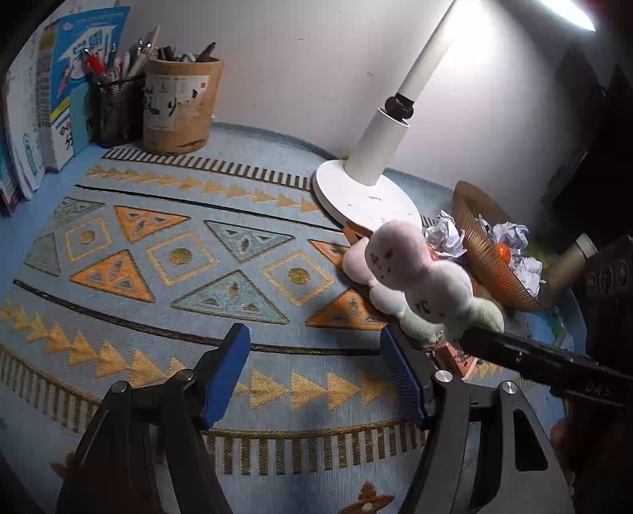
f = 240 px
(1) How far off is the patterned mat seen at (178, 257) from whoever took this picture? Use inches.
Solution: 6.8 inches
(2) How far is the point at (343, 417) from where the picture was taken? Use inches.
Solution: 5.7 inches
(3) Report the depth value at the point at (264, 361). Use inches.
Solution: 6.0 inches
